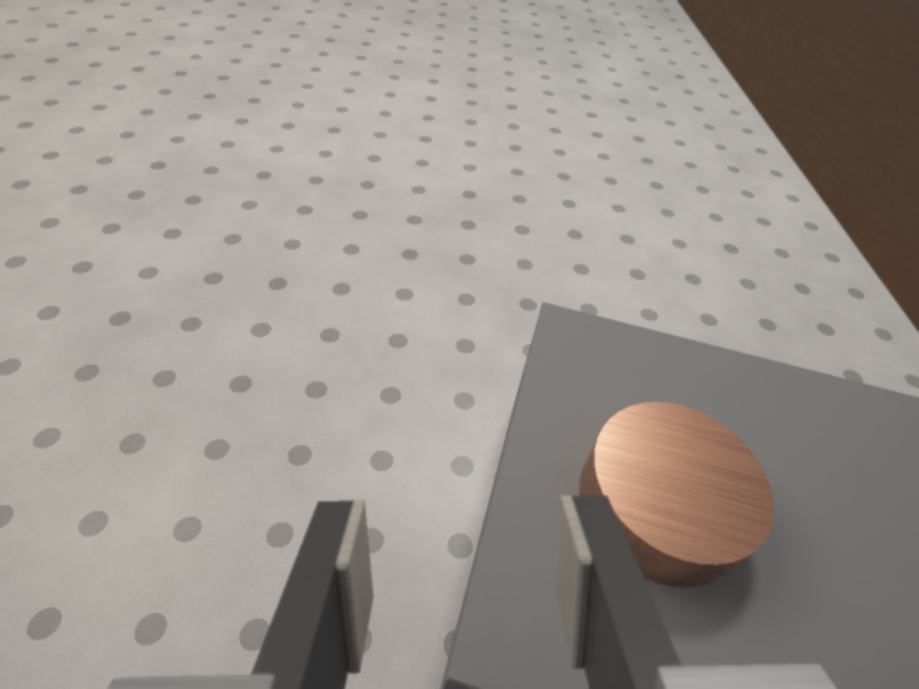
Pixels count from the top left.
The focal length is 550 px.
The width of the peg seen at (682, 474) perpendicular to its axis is 5 centimeters.
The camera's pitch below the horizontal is 48°.
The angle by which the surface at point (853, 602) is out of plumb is 90°.
